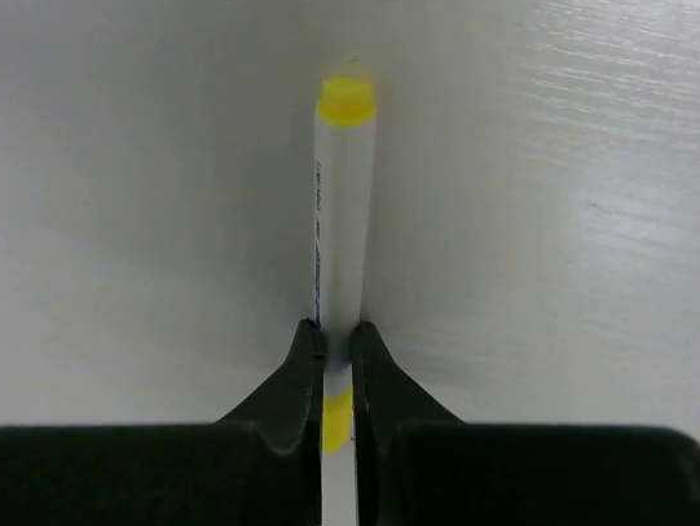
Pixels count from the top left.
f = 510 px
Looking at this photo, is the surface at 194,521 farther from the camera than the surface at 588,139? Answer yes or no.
no
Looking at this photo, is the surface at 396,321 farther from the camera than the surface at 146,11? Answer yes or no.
yes
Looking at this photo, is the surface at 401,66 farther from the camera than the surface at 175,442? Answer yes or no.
yes
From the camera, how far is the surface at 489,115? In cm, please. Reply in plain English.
From where the picture was taken, the surface at 489,115 is about 10.6 centimetres away.
